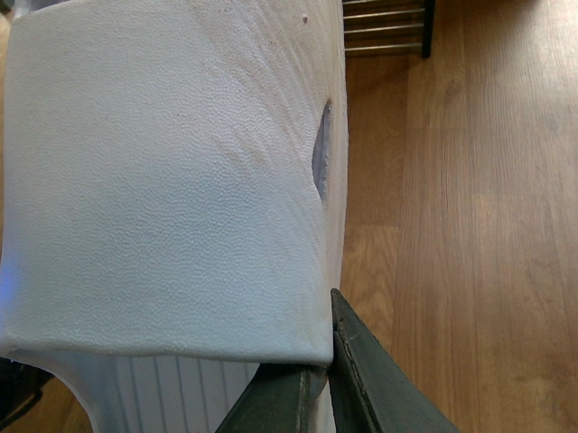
**What is the depth value of point (x=108, y=172)? Answer in mm.**
65

**distance camera point (x=30, y=50)
Answer in mm.**
74

**Based on this photo, what's the distance between point (x=65, y=121) and point (x=99, y=209)? Answer in mm.**
20

**Tell me the distance between point (x=345, y=406) and point (x=30, y=50). Answer in mm.**
97

**How long would a straight line from point (x=108, y=172) to point (x=363, y=415) be? Answer in mm.**
62

